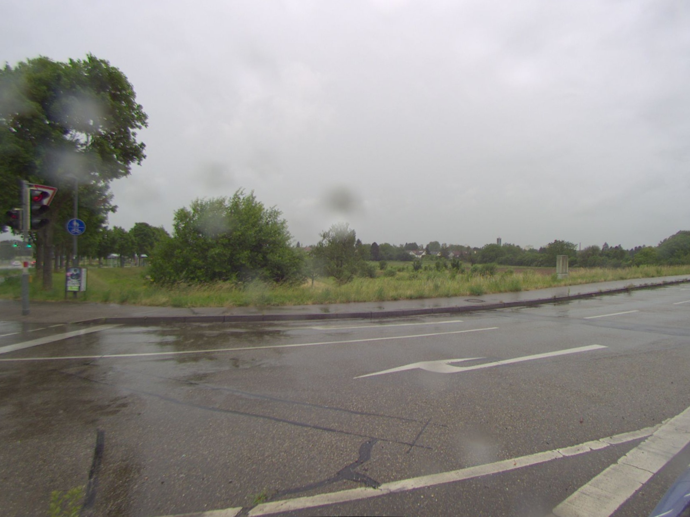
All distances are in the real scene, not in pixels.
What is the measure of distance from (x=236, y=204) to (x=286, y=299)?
373 inches

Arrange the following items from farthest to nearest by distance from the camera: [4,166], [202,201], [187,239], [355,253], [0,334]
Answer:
[355,253] > [202,201] > [187,239] > [4,166] > [0,334]

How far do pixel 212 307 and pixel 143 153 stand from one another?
10.5 m

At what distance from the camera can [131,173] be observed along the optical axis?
21146 mm

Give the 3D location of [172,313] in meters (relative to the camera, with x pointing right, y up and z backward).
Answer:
(-4.62, -1.44, -11.69)

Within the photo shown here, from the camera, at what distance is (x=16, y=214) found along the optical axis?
40.5ft

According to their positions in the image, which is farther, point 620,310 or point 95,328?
point 620,310

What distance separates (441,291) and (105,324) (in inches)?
430

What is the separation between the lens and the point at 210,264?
2139cm

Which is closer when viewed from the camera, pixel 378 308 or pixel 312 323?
pixel 312 323

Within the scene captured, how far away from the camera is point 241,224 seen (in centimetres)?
2270

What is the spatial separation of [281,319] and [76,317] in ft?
18.5

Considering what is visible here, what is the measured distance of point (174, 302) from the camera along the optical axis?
542 inches

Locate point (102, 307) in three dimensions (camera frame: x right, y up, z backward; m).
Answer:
(-7.52, -1.46, -13.57)

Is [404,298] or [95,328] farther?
[404,298]

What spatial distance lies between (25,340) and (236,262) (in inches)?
498

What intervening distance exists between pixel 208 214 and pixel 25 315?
475 inches

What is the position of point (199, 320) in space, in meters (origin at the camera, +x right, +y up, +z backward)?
(-3.78, -1.56, -11.28)

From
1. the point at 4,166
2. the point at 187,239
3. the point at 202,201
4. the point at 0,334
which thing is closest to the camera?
the point at 0,334

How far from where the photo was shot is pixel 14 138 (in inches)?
604

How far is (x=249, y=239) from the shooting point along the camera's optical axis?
881 inches

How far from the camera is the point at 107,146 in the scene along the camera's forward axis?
17.7m

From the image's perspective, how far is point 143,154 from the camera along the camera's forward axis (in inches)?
774
